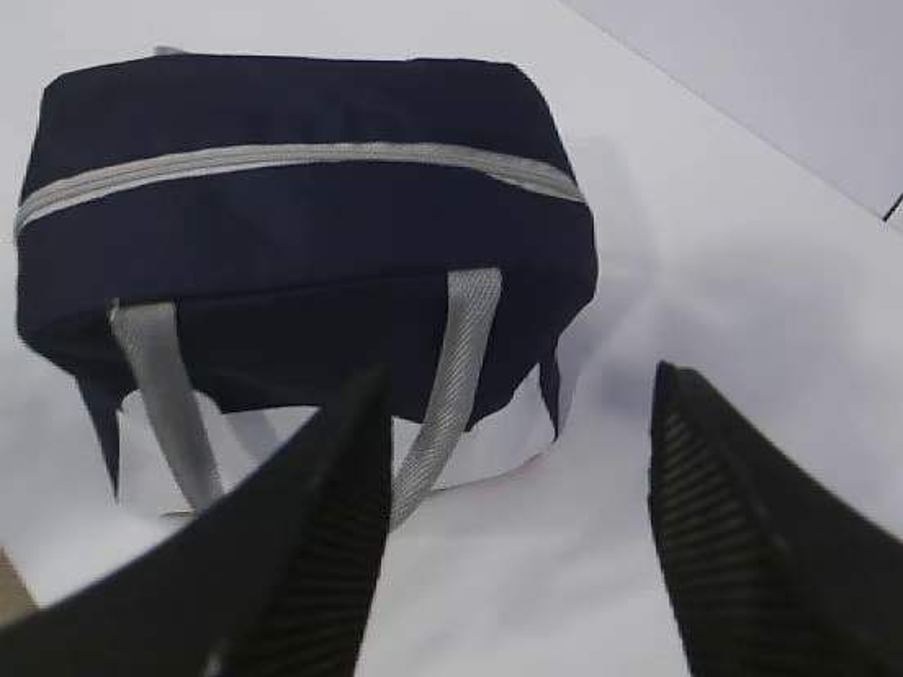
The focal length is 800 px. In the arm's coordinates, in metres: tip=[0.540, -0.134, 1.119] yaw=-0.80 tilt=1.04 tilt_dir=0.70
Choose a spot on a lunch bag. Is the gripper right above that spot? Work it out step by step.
Lunch bag: at (293, 237)
Where the gripper would land: below the picture
Error right in the picture ~ -0.060 m
Error up in the picture ~ 0.115 m
Picture right, in the arm's axes = (cos(yaw), sin(yaw)) = (cos(-0.80), sin(-0.80)) = (0.697, -0.717)
Picture up, in the arm's axes = (-sin(yaw), cos(yaw)) = (0.717, 0.697)
Move = error right * picture right + error up * picture up = -0.060 * (0.697, -0.717) + 0.115 * (0.717, 0.697) = (0.041, 0.123) m
Target = tip + move = (0.540, -0.134) + (0.041, 0.123) = (0.581, -0.011) m
Length of the move = sqrt(0.041**2 + 0.123**2) = 0.130 m
Lined up (within 0.02 m)? 0.130 >= 0.02, so no
